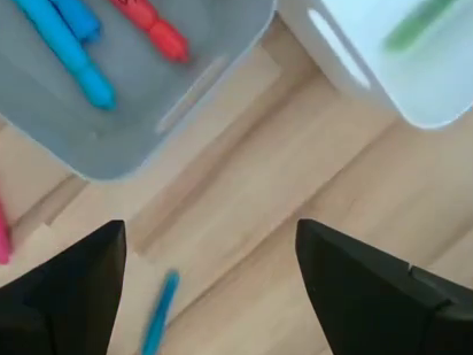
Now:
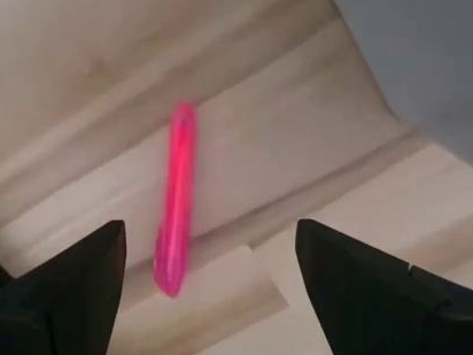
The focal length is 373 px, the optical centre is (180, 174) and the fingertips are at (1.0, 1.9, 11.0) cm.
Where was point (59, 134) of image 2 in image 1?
out of view
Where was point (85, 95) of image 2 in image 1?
out of view
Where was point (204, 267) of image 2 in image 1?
[24, 243]
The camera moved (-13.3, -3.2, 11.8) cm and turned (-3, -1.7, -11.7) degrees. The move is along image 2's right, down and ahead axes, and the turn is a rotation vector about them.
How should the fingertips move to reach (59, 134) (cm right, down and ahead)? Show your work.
Same point in image 1: out of view, so can't triangulate
Depth: about 15.1 cm
Right of the camera = (x - centre x) * depth / focal length = (59 - 180) * 15.1 / 373 = -4.9 cm
Down from the camera = (y - centre y) * depth / focal length = (134 - 174) * 15.1 / 373 = -1.6 cm
From the fingertips = (right, down, depth) - fingertips = (-4.9, -1.6, 15.1) - (1.0, 1.9, 11.0) = (-5.9, -3.5, 4.1) cm
Is that point where the fingertips would close? no
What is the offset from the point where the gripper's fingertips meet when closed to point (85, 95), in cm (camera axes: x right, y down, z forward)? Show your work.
Same point in image 1: out of view, so can't triangulate
Depth: about 14.6 cm
Right of the camera = (x - centre x) * depth / focal length = (85 - 180) * 14.6 / 373 = -3.7 cm
Down from the camera = (y - centre y) * depth / focal length = (95 - 174) * 14.6 / 373 = -3.1 cm
From the fingertips = (right, down, depth) - fingertips = (-3.7, -3.1, 14.6) - (1.0, 1.9, 11.0) = (-4.7, -5.0, 3.6) cm
Is that point where the fingertips would close? no
